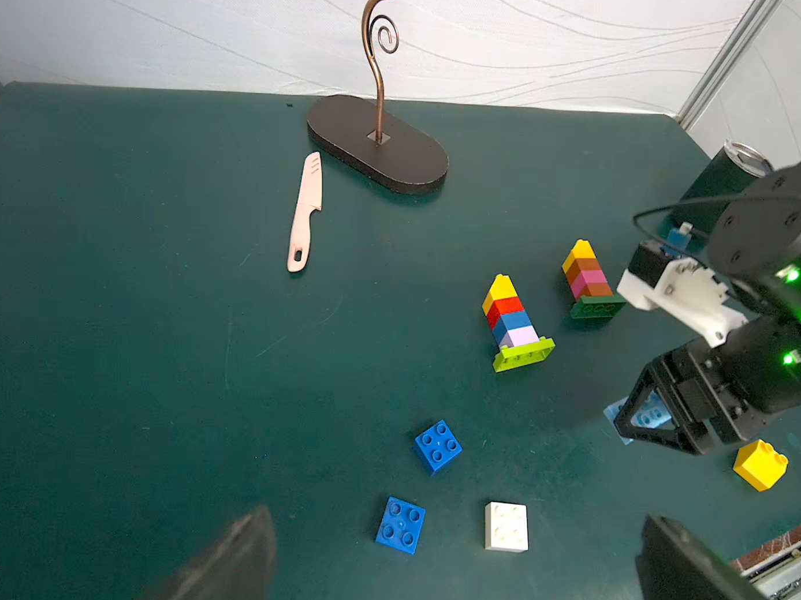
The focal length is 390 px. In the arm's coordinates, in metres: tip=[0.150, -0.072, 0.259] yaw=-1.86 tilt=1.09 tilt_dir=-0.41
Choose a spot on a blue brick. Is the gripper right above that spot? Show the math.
Blue brick: pixel (403, 516)
Where the gripper would land: (384, 585)
Offset right in the picture ≈ 0.010 m
Offset up in the picture ≈ 0.044 m
Picture right, in the arm's axes = (cos(yaw), sin(yaw)) = (cos(-1.86), sin(-1.86)) = (-0.285, -0.958)
Picture up, in the arm's axes = (-sin(yaw), cos(yaw)) = (0.958, -0.285)
Move = offset right × picture right + offset up × picture up = 0.010 × (-0.285, -0.958) + 0.044 × (0.958, -0.285) = (0.039, -0.022) m
Goal = tip + move = (0.150, -0.072) + (0.039, -0.022) = (0.189, -0.094) m
Length of the move = √(0.039² + (-0.022)²) = 0.045 m
Lined up (within 0.02 m)? 0.045 ≥ 0.02, so no
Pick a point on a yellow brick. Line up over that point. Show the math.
Yellow brick: pixel (762, 466)
Where the gripper would land: (384, 585)
Offset right in the picture ≈ 0.372 m
Offset up in the picture ≈ 0.099 m
Picture right, in the arm's axes = (cos(yaw), sin(yaw)) = (cos(-1.86), sin(-1.86)) = (-0.285, -0.958)
Picture up, in the arm's axes = (-sin(yaw), cos(yaw)) = (0.958, -0.285)
Move = offset right × picture right + offset up × picture up = 0.372 × (-0.285, -0.958) + 0.099 × (0.958, -0.285) = (-0.011, -0.385) m
Goal = tip + move = (0.150, -0.072) + (-0.011, -0.385) = (0.139, -0.457) m
Length of the move = √((-0.011)² + (-0.385)²) = 0.385 m
Lined up before moving (within 0.02 m)? 0.385 ≥ 0.02, so no
